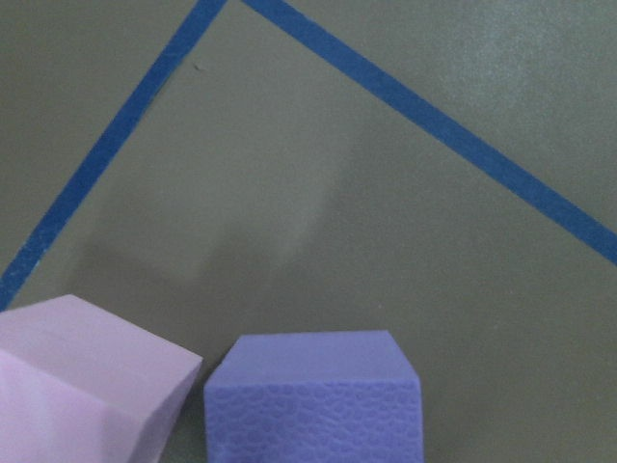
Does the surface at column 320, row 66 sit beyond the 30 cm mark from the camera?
No
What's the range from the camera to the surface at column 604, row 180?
Approximately 18.1 cm
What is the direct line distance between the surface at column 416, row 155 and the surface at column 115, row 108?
Approximately 12.8 cm
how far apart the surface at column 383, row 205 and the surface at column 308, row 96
Approximately 5.5 cm
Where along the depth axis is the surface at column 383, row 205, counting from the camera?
Approximately 18.4 cm
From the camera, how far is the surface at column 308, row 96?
Approximately 18.4 cm
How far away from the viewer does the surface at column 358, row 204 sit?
Approximately 18.4 cm
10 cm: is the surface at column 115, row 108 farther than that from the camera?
Yes
